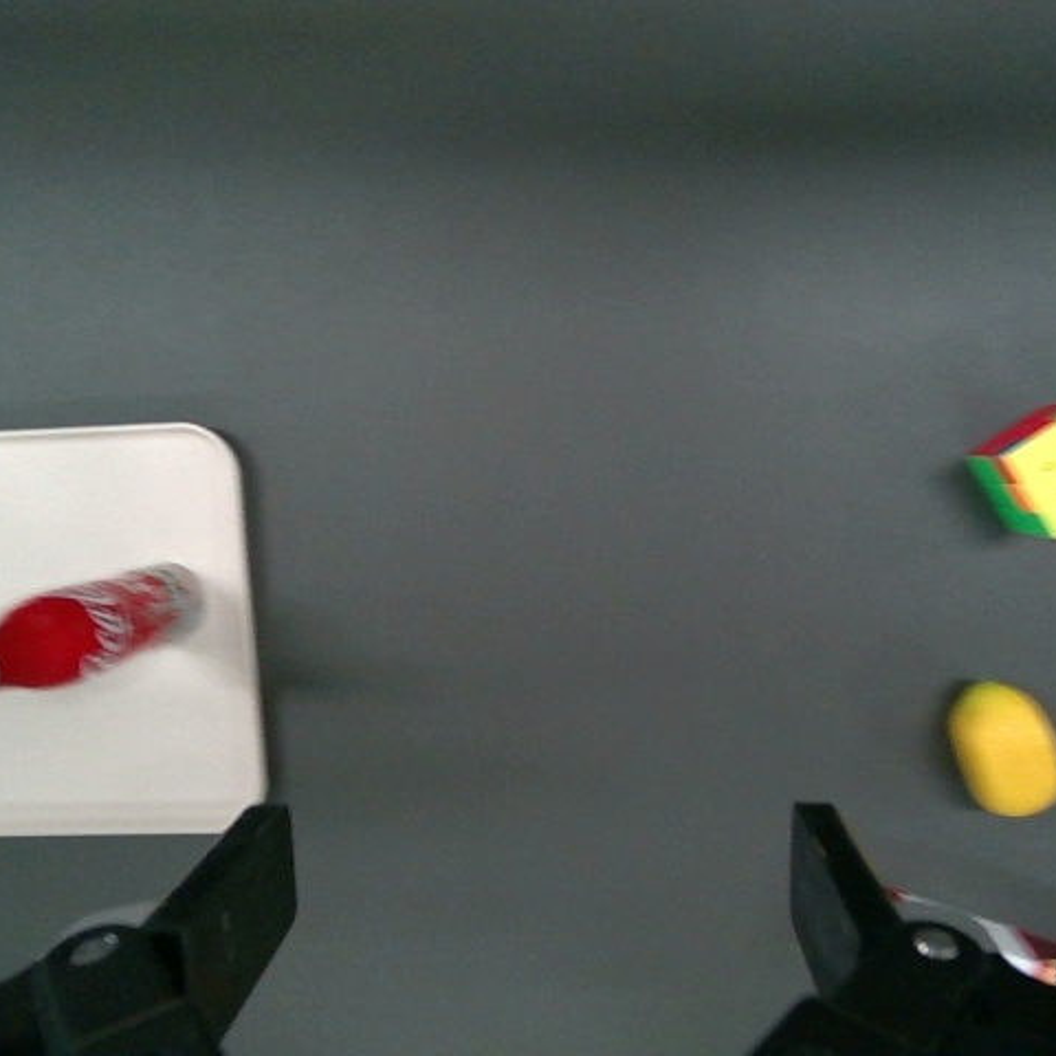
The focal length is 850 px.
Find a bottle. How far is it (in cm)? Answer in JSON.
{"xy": [64, 636], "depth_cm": 42.7}
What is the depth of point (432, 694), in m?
0.550
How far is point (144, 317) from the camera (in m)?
0.534
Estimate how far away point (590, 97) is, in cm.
51.2
